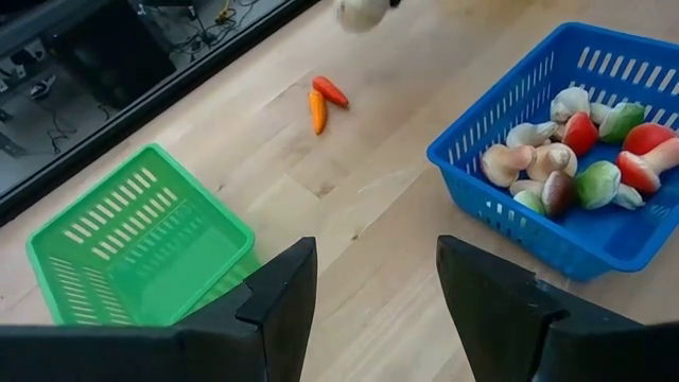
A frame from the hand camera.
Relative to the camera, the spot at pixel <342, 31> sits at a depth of 41.1 cm.
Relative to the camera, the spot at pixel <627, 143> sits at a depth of 21.8 cm.
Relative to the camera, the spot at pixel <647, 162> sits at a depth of 19.7 cm.
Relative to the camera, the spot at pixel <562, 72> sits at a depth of 25.0 cm.
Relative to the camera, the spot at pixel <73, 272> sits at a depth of 24.8 cm.
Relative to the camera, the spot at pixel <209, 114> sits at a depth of 37.9 cm.
